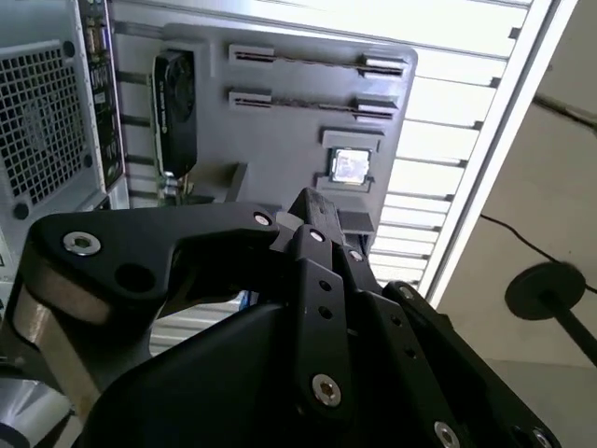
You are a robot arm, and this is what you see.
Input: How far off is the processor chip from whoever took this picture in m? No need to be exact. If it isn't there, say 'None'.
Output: 0.35 meters.
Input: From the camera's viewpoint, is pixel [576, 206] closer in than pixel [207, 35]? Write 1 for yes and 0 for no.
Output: 0
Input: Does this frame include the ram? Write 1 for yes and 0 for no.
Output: 1
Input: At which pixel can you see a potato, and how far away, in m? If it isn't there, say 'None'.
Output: None
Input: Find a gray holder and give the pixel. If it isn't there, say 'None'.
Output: [281, 140]
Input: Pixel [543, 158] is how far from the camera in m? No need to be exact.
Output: 1.23 meters.
